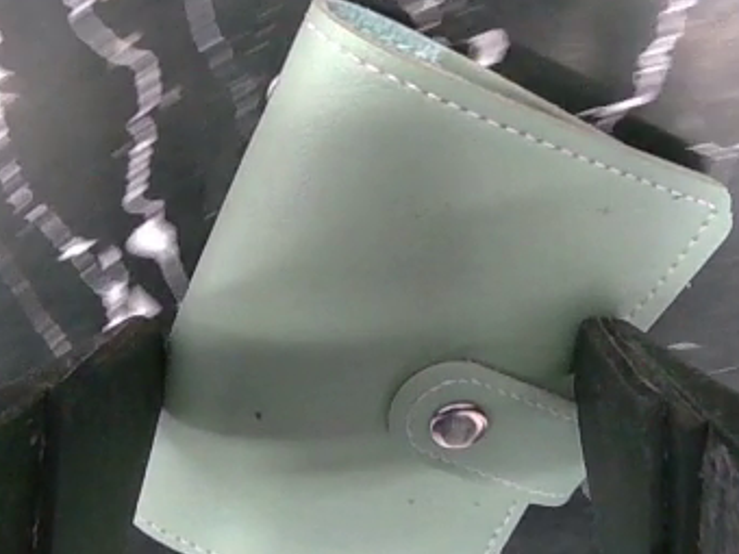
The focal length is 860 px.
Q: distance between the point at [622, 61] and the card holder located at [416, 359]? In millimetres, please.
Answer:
About 58 mm.
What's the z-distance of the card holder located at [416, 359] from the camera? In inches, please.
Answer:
About 5.5 in.
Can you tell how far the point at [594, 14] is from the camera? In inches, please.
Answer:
About 5.0 in.
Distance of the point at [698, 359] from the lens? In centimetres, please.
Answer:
About 15.8 cm.
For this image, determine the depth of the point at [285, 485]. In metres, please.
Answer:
About 0.154 m.
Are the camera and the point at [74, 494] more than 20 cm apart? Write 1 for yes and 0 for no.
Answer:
0
